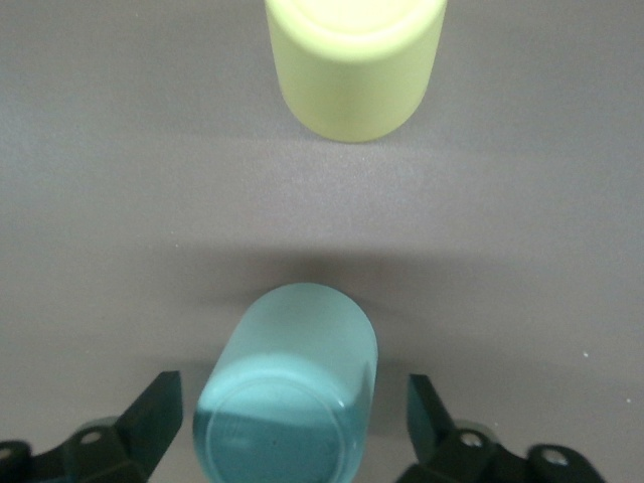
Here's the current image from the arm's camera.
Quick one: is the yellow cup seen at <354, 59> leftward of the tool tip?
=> No
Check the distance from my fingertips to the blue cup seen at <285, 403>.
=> 4.7 centimeters in a straight line.
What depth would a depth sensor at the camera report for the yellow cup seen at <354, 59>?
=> Looks like 11.7 centimeters.
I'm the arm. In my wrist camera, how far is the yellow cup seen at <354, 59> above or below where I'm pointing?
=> Move 12.0 centimeters up.
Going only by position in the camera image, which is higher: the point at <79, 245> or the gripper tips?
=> The point at <79, 245> is higher in the camera image.
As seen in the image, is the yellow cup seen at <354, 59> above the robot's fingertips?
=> Yes.
